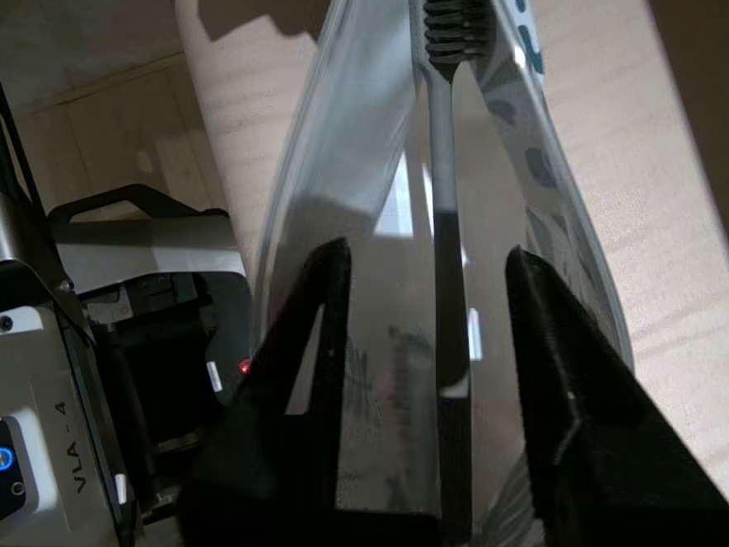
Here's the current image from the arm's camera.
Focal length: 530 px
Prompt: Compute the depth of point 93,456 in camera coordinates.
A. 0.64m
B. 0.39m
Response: B

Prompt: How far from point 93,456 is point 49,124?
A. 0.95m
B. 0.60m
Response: A

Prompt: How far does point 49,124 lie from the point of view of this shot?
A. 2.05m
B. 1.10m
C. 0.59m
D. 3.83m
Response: B

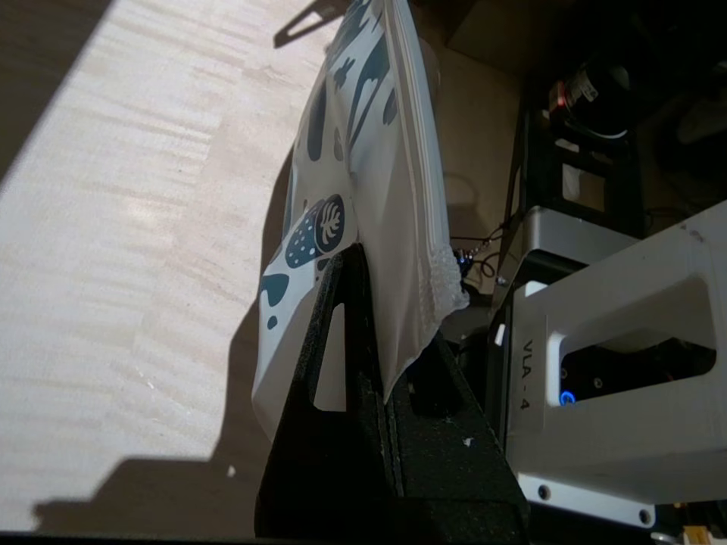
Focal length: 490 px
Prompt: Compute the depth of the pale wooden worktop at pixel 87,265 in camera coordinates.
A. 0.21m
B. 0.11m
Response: A

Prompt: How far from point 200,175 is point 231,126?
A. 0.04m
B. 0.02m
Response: A

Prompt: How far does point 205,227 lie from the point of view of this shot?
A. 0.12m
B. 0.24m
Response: B

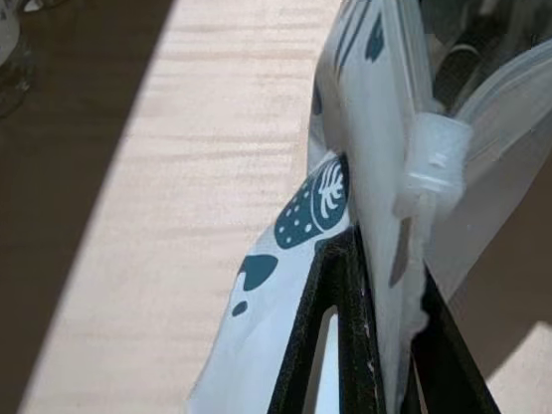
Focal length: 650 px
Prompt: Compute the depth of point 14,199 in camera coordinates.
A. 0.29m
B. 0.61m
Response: A

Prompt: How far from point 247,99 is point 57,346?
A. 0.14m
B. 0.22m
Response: A

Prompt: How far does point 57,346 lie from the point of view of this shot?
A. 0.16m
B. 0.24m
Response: B

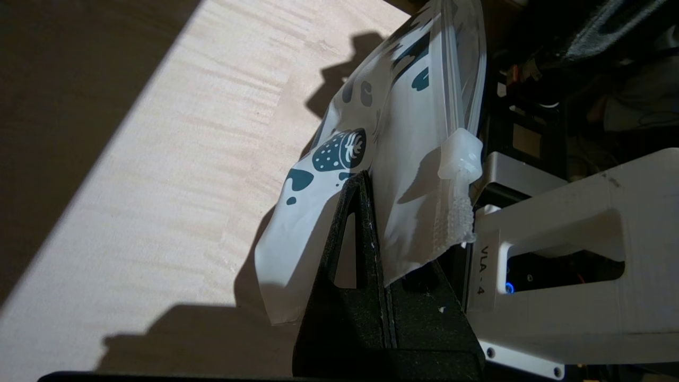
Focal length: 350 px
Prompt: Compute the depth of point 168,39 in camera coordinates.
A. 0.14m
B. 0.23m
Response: B

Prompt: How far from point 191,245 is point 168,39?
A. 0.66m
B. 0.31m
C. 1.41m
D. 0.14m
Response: D

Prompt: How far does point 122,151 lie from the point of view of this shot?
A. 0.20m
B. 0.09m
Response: A

